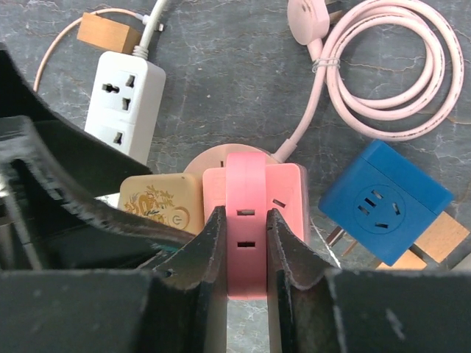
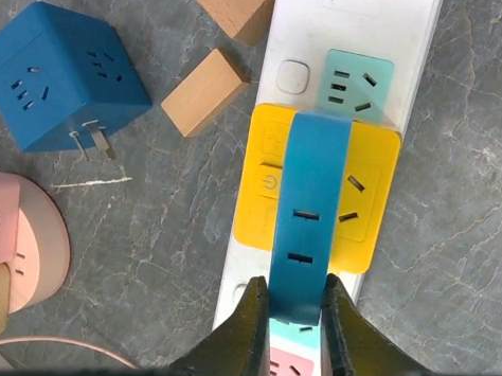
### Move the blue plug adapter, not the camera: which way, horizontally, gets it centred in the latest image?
Right.

